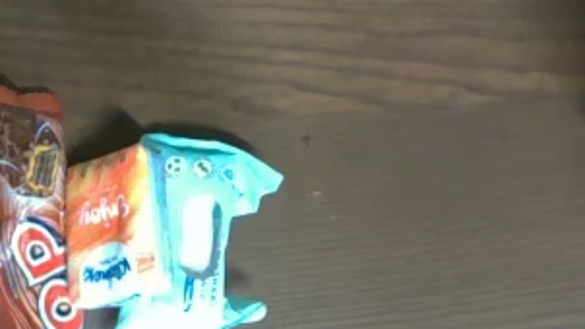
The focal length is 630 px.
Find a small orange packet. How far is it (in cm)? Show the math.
Pixel: (117, 269)
Opposite edges: (102, 157), (121, 301)
Apparent size = √((121 - 102)² + (301 - 157)²) = 145 px
Actual size ≈ 7.3 cm
Distance = focal length × actual size / apparent size = 630 × 7.3 / 145 = 31.7 cm
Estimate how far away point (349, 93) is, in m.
0.424
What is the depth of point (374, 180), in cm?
41.2
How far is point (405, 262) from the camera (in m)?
0.404
